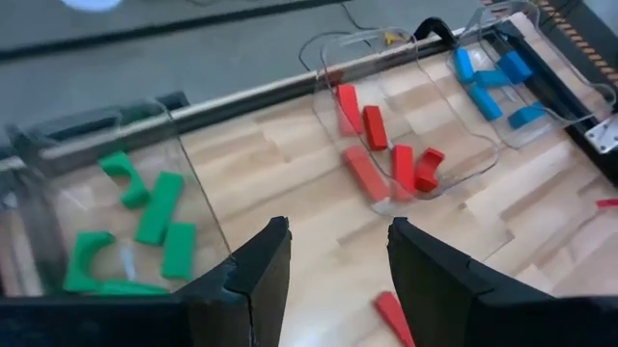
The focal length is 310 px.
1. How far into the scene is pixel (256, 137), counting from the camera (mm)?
465 millimeters.
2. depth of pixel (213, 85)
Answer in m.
1.486 meters.
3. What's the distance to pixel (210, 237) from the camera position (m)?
0.394 meters.
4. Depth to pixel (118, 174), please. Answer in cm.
38.7 centimeters.
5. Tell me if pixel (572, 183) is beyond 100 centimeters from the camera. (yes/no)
No.
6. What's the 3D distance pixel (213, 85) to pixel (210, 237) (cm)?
125.3 centimeters.
